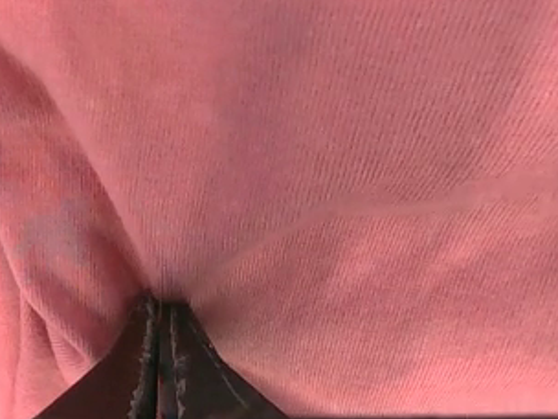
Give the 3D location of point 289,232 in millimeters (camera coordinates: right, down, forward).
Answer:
(2, 4, 139)

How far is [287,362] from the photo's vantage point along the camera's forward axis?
0.154 m

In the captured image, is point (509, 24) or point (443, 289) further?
point (443, 289)

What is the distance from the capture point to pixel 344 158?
133 mm

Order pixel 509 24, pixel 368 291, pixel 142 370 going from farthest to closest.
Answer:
pixel 368 291
pixel 509 24
pixel 142 370

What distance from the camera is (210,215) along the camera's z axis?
13.6cm

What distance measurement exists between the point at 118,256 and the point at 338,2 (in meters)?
0.063

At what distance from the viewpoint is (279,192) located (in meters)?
0.136

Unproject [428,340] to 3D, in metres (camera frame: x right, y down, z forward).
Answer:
(0.030, 0.027, 0.151)

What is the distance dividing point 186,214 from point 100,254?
0.020 meters

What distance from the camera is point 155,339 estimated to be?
0.397 feet

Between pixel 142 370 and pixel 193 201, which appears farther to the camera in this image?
pixel 193 201

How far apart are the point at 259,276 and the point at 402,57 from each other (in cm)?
4.9

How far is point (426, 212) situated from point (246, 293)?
0.038 m

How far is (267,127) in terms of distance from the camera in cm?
13.1

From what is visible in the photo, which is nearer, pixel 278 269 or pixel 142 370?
pixel 142 370

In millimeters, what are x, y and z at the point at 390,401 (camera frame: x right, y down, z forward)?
(23, 41, 158)

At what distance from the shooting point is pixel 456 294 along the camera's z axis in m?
0.146

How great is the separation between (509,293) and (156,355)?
0.237 feet

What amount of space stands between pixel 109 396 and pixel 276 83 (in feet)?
0.205

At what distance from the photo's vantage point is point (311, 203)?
0.137 metres

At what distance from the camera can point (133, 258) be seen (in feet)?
0.467

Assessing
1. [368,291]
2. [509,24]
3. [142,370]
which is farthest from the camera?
[368,291]
